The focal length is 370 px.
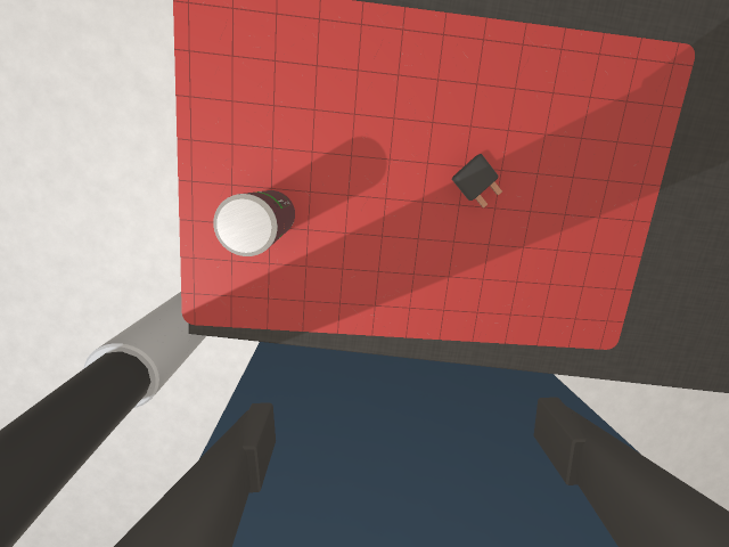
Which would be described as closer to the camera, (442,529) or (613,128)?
(613,128)

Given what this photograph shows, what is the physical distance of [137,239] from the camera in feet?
4.44

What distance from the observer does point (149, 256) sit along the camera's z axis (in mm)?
1371

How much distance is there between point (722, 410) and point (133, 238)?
2.60m

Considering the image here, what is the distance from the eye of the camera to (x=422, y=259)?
0.46 metres

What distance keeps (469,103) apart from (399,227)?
0.16 m

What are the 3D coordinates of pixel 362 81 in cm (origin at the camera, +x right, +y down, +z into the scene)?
(-0.2, -21.3, 41.1)

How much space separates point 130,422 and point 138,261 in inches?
27.04

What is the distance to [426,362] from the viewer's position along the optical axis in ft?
3.66

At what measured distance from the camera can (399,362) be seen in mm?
1090

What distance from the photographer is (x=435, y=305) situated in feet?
1.57

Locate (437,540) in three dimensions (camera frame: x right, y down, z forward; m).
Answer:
(0.108, 0.393, 0.546)

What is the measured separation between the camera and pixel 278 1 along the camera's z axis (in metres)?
0.39

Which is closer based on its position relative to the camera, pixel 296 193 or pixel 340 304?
pixel 296 193

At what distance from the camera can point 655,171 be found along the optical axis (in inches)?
17.90

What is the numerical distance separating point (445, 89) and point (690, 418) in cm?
207.4

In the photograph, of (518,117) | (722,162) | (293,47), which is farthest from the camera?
(722,162)
